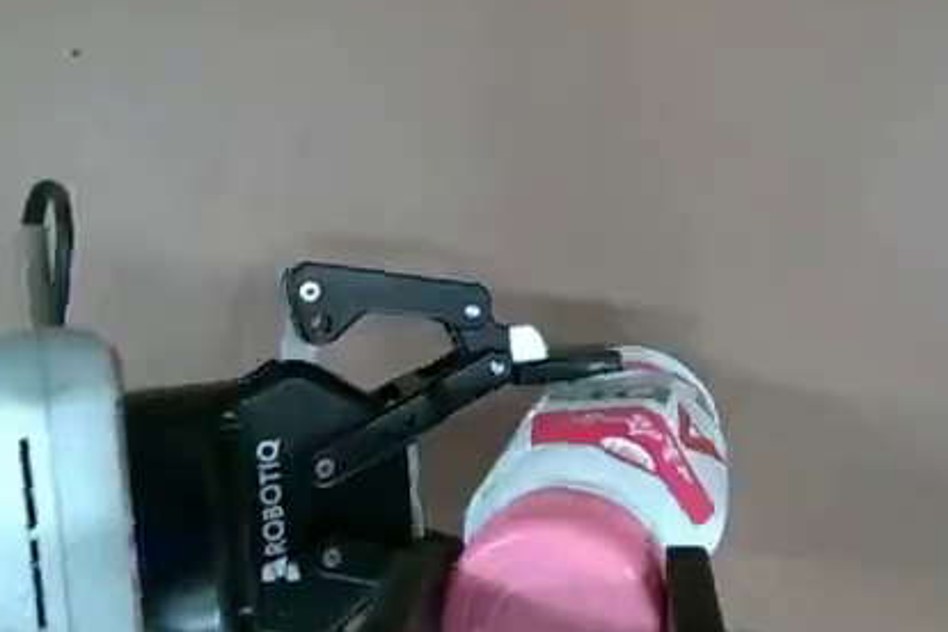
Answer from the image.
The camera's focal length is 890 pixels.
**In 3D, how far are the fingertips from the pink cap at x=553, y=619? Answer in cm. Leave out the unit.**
1.9

